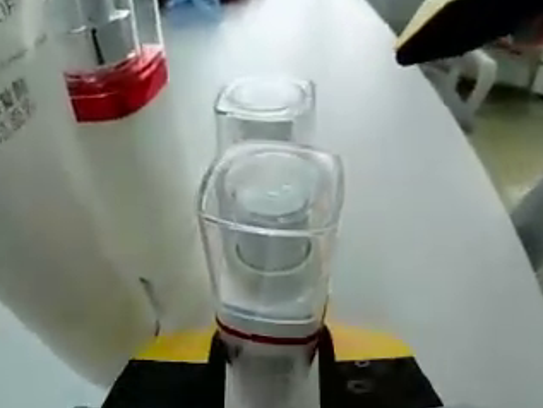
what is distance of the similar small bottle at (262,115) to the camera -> About 8.9 cm
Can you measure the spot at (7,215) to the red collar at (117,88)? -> About 5.2 cm
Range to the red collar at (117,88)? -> About 9.6 cm
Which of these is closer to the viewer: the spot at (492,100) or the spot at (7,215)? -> The spot at (7,215)
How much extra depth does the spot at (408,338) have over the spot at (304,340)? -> About 7.5 cm
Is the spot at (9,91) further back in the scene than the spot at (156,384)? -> No
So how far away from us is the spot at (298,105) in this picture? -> About 9.1 cm
